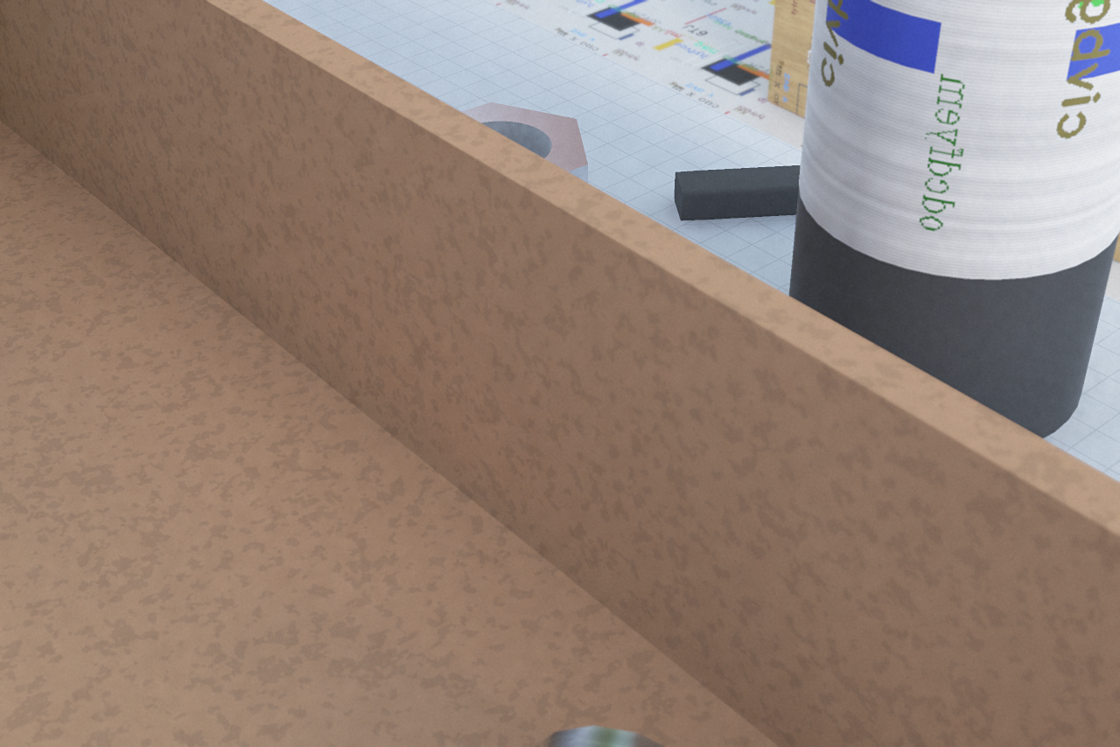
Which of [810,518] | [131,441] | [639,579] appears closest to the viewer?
[810,518]

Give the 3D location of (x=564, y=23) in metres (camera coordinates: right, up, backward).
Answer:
(0.007, 0.501, -2.266)

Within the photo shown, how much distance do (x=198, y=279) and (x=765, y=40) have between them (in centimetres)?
195.3

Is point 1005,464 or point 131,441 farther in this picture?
point 131,441

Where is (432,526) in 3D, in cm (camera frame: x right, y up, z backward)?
(-2.3, -2.7, -28.1)

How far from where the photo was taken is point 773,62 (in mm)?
2019

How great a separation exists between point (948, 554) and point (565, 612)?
0.281 feet

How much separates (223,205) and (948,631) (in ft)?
0.59

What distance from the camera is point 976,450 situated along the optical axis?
0.18 metres

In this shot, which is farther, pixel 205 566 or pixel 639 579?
pixel 205 566

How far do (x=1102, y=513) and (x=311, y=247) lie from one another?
167mm

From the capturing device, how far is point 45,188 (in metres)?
0.38

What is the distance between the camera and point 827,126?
0.28 m

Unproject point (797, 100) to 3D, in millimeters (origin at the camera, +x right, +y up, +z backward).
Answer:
(302, 347, -2012)

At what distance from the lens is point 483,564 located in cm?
27.3

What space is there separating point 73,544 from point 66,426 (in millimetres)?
35

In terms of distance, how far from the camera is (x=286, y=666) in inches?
10.01

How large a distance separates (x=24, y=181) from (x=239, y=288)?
0.282 ft

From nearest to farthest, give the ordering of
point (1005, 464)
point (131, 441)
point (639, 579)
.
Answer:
point (1005, 464) < point (639, 579) < point (131, 441)

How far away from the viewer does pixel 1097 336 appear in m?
0.33

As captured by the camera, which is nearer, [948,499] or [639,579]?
[948,499]

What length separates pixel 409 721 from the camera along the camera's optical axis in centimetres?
24.5

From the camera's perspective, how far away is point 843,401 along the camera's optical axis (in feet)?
0.65
